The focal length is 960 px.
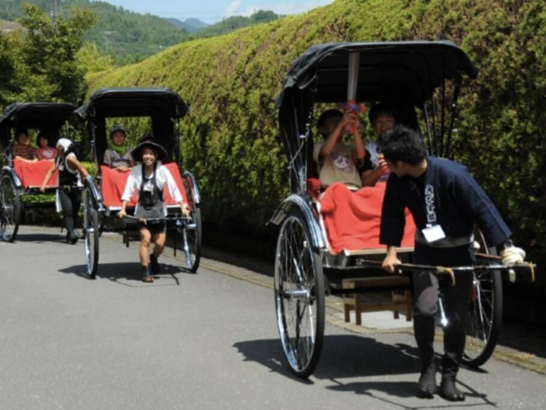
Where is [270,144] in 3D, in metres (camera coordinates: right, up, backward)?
(-0.04, 0.75, -11.98)

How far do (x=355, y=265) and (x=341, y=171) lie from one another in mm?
1352

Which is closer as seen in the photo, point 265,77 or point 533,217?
point 533,217

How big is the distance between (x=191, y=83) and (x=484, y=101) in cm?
884

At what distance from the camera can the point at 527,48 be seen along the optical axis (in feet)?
23.6

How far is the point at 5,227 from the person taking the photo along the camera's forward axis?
56.3 ft

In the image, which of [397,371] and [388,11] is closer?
[397,371]

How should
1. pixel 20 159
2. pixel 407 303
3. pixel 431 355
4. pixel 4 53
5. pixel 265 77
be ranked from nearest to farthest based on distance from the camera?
pixel 431 355 < pixel 407 303 < pixel 265 77 < pixel 20 159 < pixel 4 53

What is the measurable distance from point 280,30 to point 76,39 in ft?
49.9

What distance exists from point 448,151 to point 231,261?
695cm

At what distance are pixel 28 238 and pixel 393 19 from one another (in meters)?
10.1

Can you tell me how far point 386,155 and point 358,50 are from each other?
1.30m

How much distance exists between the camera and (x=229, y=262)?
532 inches

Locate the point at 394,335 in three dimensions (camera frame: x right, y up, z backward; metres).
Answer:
(0.99, -1.07, -7.85)

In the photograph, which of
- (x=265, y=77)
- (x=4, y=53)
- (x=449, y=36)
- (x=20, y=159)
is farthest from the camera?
(x=4, y=53)

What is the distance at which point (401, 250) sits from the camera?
21.0 feet

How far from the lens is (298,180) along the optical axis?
725 cm

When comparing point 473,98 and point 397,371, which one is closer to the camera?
point 397,371

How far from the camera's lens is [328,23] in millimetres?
11075

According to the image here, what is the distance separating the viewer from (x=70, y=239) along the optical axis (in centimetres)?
1624

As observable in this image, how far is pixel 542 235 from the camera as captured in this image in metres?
7.13

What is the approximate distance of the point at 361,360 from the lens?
6.97 metres

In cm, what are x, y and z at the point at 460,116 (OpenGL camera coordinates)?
(158, 75, -809)
